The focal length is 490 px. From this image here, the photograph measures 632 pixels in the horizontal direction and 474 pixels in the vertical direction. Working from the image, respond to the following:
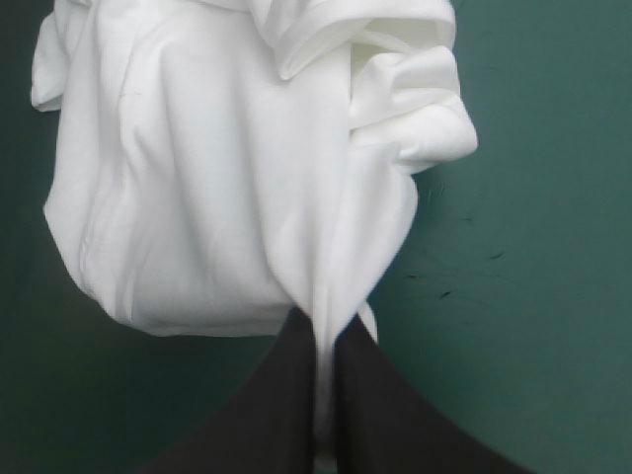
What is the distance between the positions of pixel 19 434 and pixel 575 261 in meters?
0.314

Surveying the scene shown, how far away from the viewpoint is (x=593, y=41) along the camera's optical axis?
0.264 metres

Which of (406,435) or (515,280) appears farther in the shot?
(515,280)

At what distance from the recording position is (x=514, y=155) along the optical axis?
261 millimetres

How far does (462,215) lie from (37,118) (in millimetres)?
266

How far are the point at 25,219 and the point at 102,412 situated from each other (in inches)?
4.88

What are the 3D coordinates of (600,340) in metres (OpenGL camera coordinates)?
(0.138, -0.061, -0.237)

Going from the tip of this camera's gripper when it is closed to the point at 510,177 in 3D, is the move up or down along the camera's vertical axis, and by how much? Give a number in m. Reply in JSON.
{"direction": "up", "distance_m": 0.052}

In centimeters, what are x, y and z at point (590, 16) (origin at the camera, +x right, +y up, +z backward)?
(14.9, 10.8, -26.7)

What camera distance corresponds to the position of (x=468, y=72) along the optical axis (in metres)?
0.273

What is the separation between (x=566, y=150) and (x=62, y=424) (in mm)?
310

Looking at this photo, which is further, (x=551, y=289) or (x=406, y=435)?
(x=551, y=289)

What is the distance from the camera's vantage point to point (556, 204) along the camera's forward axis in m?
0.252

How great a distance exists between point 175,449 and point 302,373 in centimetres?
2.9

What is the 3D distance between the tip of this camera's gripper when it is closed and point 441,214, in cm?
15.7

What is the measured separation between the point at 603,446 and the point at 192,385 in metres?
0.204

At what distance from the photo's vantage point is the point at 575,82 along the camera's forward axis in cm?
26.2

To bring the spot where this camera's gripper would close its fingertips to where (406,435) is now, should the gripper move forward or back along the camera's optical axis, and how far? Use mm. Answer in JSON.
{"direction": "back", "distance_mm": 54}

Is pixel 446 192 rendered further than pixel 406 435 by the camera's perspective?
Yes

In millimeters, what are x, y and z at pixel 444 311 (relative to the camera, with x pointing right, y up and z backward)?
(67, -50, -251)

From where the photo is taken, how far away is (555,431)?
0.764ft

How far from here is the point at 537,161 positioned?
0.258m

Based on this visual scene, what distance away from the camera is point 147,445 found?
26.2cm

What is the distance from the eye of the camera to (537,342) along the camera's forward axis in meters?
0.241

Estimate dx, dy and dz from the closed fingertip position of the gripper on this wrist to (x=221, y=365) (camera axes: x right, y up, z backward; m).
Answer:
(-0.052, -0.050, -0.142)
